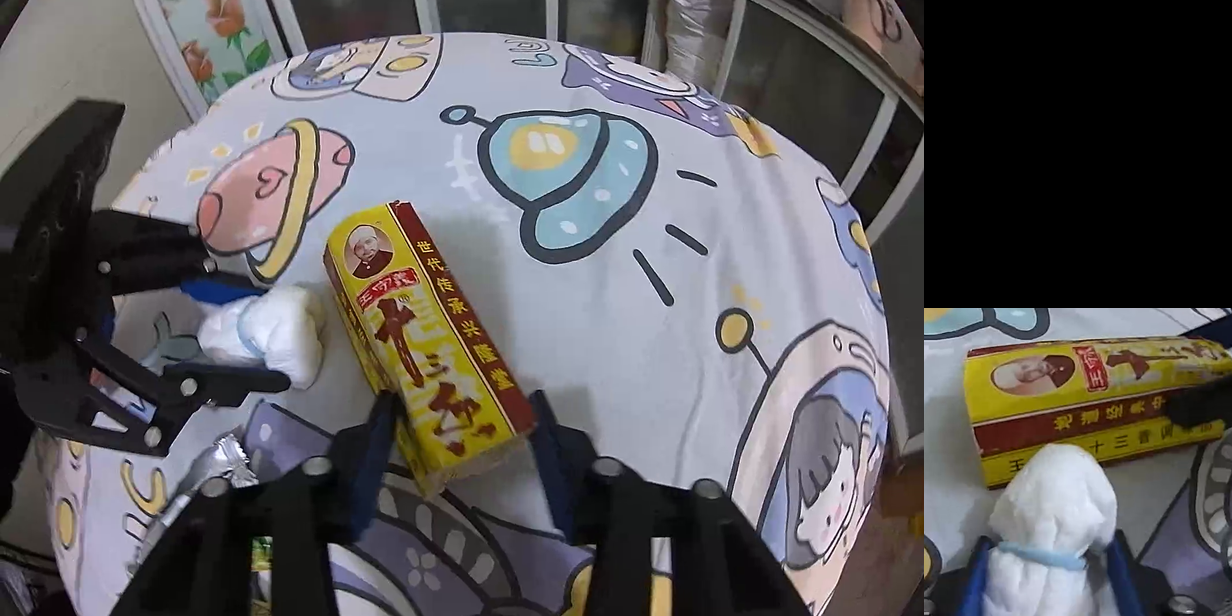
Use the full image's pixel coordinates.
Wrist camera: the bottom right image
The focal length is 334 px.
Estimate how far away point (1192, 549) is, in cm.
13.1
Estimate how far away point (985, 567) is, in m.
0.100
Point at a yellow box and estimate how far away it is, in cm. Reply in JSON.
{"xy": [1093, 390], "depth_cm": 12.5}
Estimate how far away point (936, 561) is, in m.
0.120
